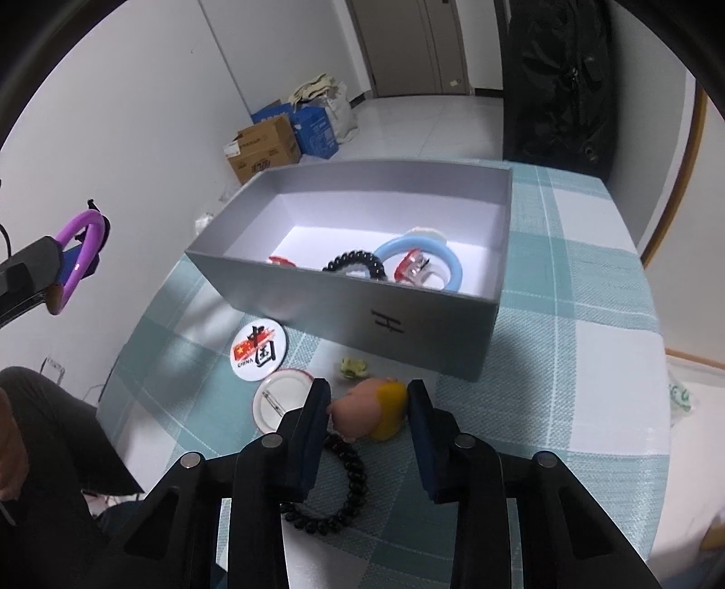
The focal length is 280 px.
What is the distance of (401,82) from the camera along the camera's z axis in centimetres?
176.0

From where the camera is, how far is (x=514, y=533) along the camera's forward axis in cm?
8.2

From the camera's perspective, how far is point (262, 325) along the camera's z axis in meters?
0.17

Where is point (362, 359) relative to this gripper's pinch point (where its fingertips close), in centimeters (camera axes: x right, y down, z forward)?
(-0.5, -1.2, 2.1)

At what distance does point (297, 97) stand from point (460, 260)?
4.798 ft

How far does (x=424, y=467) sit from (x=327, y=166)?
0.18 metres

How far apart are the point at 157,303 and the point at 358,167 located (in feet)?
0.79

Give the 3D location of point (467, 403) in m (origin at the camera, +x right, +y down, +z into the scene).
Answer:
(0.047, 0.043, 0.123)

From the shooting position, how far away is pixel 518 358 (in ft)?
0.42

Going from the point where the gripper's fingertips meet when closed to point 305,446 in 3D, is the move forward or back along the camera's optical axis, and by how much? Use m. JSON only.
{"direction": "back", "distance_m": 0.052}

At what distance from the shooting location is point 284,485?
62mm

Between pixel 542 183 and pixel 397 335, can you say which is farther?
pixel 542 183

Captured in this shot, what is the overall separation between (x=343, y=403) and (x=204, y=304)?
0.17 metres

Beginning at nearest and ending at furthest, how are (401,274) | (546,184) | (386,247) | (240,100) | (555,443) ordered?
(555,443) → (401,274) → (386,247) → (546,184) → (240,100)

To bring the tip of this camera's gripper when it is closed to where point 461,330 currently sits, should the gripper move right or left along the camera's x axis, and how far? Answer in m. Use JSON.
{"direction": "right", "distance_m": 0.032}

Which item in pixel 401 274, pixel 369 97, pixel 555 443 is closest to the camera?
pixel 555 443

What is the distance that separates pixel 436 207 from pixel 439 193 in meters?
0.01

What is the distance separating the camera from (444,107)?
1512 millimetres

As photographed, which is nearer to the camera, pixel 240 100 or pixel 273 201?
pixel 273 201

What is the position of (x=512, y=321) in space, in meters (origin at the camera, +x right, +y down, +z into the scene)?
(0.080, 0.004, 0.141)

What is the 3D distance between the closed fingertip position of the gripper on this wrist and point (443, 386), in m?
0.04

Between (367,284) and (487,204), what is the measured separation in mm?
102

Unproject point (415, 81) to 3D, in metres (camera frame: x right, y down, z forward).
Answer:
(0.389, -1.953, 1.714)

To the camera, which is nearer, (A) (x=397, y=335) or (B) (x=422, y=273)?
(A) (x=397, y=335)

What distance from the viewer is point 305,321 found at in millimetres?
153

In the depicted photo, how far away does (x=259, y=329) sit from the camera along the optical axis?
17.0 cm

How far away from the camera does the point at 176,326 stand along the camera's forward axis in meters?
0.20
